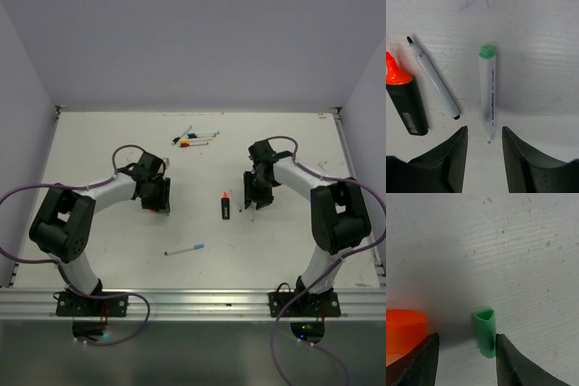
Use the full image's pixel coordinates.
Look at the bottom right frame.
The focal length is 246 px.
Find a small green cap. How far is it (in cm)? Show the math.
Pixel: (483, 331)
Endpoints: (474, 334), (496, 332)
Span in pixels = sqrt((496 - 474)**2 + (334 - 332)**2) = 22 px
Physical span ~ 1.4 cm
Distance = focal length * physical span / span in pixels = 246 * 1.4 / 22 = 15.7 cm
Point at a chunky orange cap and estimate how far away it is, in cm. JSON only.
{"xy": [400, 336], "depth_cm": 13.0}
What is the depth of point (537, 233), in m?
0.14
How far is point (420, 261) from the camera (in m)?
0.13
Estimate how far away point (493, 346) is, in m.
0.16
